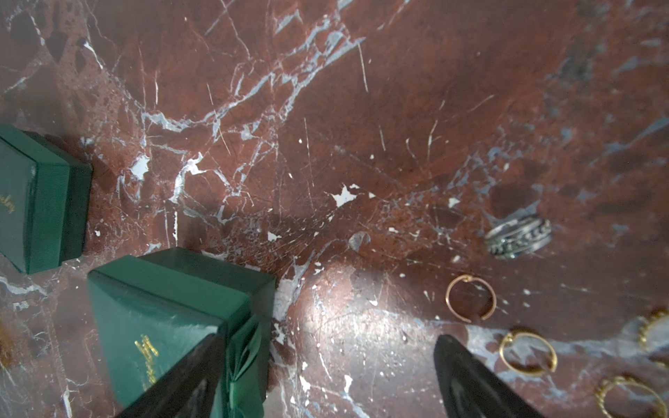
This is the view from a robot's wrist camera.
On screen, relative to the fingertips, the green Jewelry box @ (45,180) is higher.
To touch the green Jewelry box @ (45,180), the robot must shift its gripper 20.2 cm to the left, 3.0 cm up and 9.5 cm forward.
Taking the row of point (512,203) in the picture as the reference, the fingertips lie below it.
